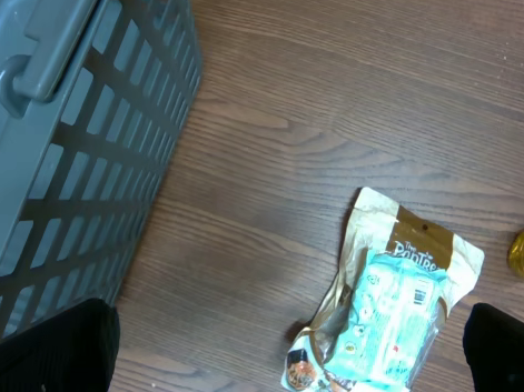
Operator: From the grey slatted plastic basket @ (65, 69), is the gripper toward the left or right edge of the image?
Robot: right
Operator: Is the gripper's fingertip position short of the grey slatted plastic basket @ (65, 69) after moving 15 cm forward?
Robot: no
